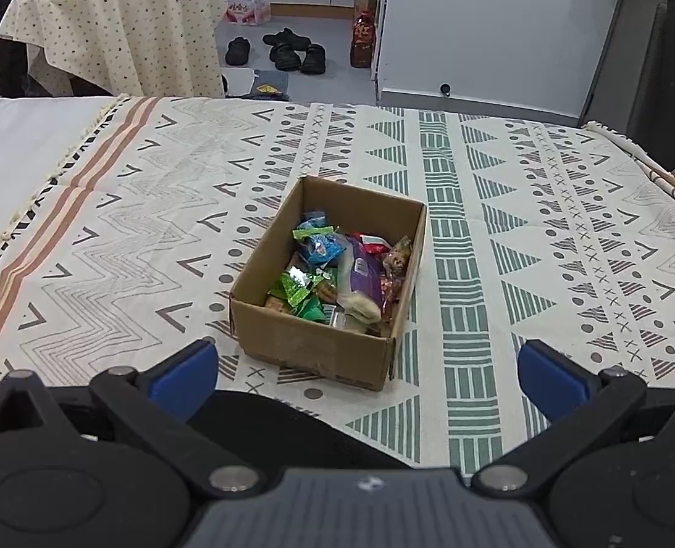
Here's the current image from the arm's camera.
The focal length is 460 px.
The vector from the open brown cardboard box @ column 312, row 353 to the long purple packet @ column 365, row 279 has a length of 9.4 centimetres.
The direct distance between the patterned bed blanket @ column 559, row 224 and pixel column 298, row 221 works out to 39.5 centimetres.
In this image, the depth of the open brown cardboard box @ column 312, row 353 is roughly 41.7 centimetres.
